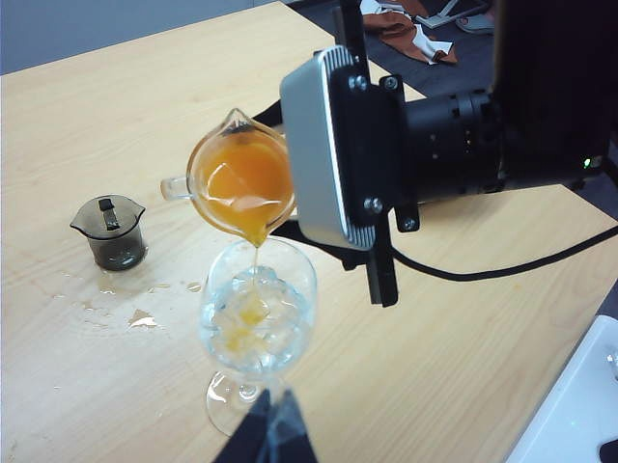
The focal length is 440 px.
Input: Give the distance from the end effector fingertips to the measuring cup at (242, 184).
Output: 160 mm
